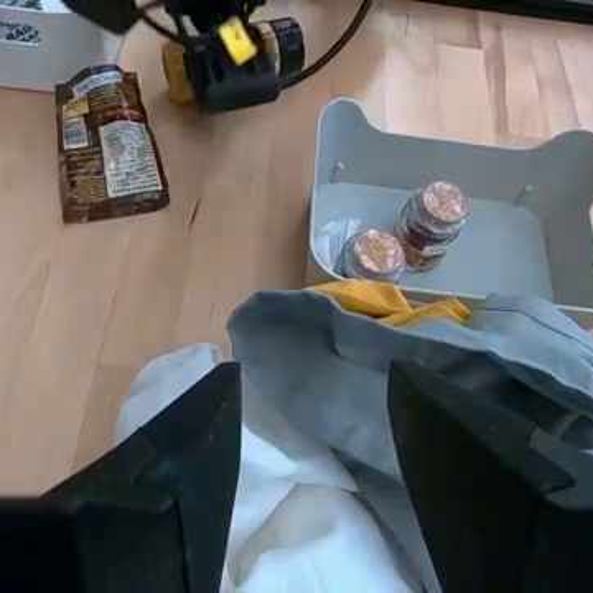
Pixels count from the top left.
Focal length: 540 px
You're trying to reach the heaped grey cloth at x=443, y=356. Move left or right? right
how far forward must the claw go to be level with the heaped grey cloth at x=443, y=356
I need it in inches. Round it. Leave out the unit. 3
